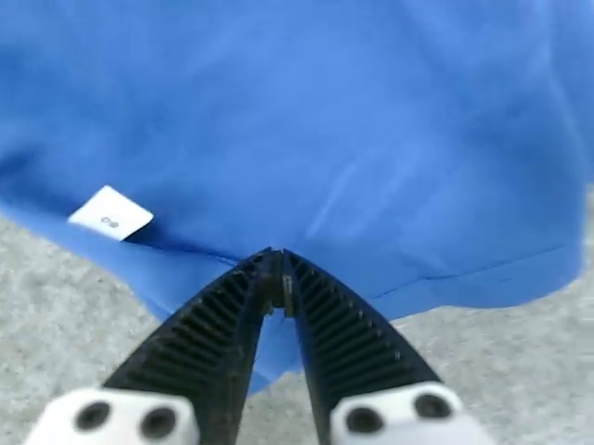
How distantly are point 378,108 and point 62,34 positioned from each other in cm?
9.5

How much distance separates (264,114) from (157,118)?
3.3 cm

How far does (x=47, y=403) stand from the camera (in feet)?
0.596

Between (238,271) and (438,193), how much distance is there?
0.249 ft

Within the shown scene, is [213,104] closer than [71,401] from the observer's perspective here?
No

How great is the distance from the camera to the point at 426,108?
13.7cm

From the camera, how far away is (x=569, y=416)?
0.221 metres

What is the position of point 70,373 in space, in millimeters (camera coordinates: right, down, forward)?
(-92, 65, 175)

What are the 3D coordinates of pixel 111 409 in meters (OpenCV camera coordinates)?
(-0.032, 0.034, 0.074)

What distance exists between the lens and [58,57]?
119 millimetres

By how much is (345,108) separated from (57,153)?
9.0cm

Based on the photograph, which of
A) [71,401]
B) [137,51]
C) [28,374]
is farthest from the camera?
[28,374]

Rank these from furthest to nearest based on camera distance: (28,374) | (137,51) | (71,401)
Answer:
1. (28,374)
2. (137,51)
3. (71,401)

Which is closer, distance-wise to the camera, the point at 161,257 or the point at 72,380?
the point at 161,257

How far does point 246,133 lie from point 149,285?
0.193 ft

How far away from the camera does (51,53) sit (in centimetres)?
11.8

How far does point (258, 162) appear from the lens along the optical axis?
139 millimetres

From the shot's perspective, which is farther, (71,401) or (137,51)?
(137,51)

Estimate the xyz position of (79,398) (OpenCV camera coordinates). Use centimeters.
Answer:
(-3.8, 3.3, 7.6)

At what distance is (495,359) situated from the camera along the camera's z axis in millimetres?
197

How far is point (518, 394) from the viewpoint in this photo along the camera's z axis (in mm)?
209

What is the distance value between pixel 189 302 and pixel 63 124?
6.9 centimetres

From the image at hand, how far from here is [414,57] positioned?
131 mm
